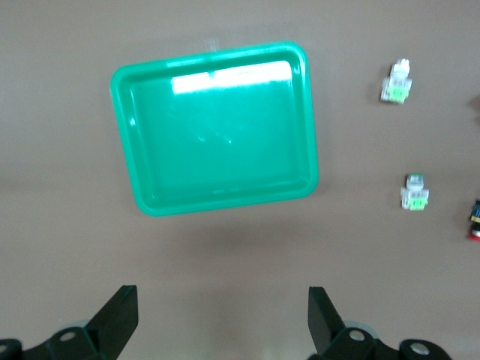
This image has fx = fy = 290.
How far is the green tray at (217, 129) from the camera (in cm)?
49.4
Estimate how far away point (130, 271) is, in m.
0.590
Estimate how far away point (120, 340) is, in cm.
12.9
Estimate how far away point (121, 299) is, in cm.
13.1
